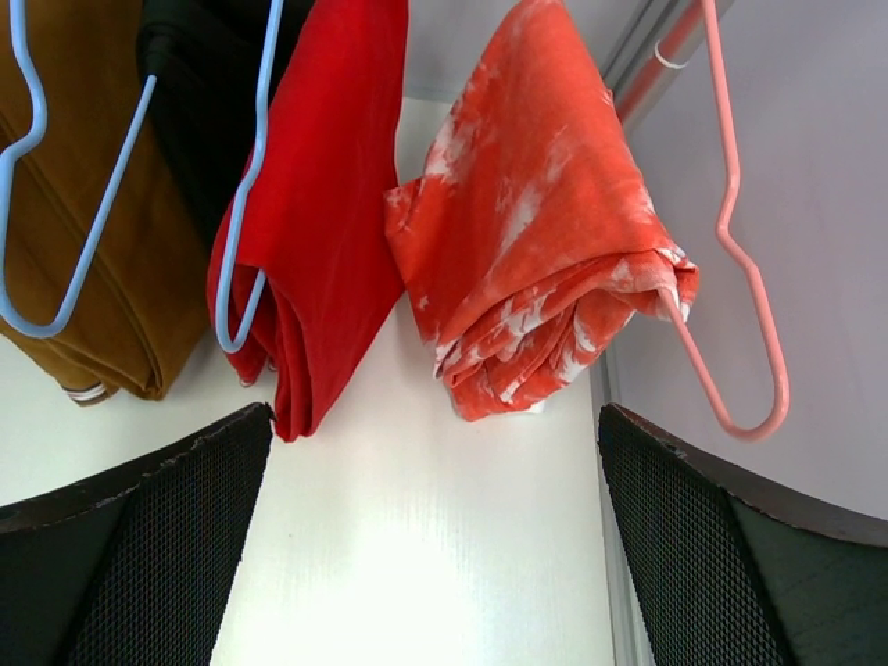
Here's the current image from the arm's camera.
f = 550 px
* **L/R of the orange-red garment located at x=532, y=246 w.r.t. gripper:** right
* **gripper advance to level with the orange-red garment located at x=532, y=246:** 14.3 centimetres
